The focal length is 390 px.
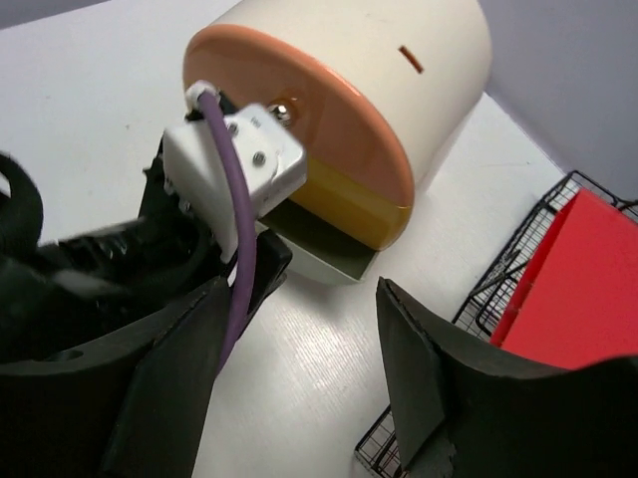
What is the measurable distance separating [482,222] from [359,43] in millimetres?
325

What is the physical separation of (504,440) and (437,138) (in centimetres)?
27.2

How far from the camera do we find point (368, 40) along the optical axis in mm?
257

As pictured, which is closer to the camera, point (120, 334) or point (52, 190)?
point (120, 334)

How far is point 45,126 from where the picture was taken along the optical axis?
0.504m

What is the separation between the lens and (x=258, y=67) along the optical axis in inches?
10.33

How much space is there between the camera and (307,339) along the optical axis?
0.421 m

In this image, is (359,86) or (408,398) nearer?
(408,398)

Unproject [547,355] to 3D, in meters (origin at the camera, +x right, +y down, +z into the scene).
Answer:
(0.107, 0.051, 0.180)

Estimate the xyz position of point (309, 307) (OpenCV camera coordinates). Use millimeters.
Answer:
(-11, 69, 436)

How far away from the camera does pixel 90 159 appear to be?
49.0 cm

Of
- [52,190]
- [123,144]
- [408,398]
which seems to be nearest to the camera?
[408,398]

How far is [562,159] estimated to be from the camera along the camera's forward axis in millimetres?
547

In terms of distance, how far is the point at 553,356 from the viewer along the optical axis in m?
0.181

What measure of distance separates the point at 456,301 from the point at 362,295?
11.0 centimetres

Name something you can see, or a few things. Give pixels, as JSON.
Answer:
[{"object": "purple cable", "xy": [245, 251]}]

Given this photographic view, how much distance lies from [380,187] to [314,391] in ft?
0.750

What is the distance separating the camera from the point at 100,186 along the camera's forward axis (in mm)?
475
